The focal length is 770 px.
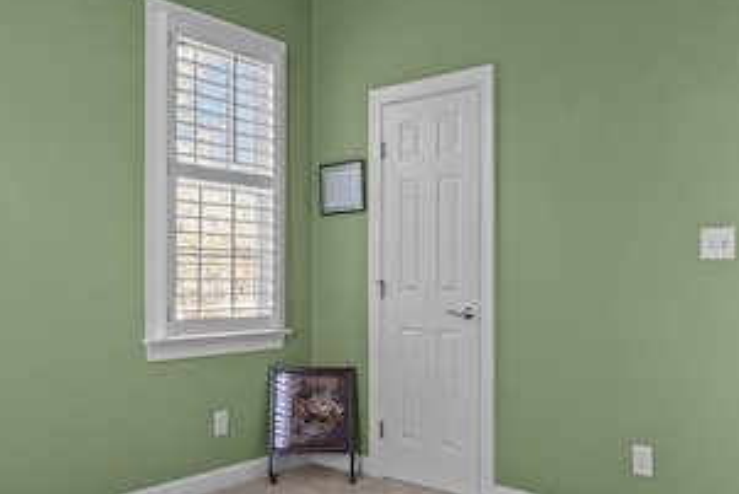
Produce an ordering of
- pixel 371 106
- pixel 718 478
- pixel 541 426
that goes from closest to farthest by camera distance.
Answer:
pixel 718 478 → pixel 541 426 → pixel 371 106

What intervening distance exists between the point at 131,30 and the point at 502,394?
2381 mm

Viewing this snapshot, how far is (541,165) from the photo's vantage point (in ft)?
11.4

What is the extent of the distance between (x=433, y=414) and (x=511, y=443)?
1.62ft

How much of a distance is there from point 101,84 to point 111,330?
1085 millimetres

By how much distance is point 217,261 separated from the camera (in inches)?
152

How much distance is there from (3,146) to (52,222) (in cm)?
36

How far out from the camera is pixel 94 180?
134 inches

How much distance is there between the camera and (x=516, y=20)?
11.7ft

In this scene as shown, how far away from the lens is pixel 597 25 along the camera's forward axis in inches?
130

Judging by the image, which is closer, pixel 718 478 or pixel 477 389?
pixel 718 478

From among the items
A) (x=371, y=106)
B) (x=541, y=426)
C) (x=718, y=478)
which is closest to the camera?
(x=718, y=478)

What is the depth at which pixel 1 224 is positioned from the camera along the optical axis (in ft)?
10.1

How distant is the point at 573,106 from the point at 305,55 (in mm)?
1686

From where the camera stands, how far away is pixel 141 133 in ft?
11.7

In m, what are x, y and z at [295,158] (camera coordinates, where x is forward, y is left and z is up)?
(4.33, 0.41, 0.49)

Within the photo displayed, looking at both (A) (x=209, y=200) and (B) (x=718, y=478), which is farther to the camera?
(A) (x=209, y=200)

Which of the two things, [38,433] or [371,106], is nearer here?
[38,433]

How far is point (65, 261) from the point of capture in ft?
10.8

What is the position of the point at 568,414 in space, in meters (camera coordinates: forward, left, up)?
(3.35, -0.88, -0.74)

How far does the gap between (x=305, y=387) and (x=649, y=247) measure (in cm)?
192

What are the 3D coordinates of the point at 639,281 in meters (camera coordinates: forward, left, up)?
(3.15, -1.12, -0.15)

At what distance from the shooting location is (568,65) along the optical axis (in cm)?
339
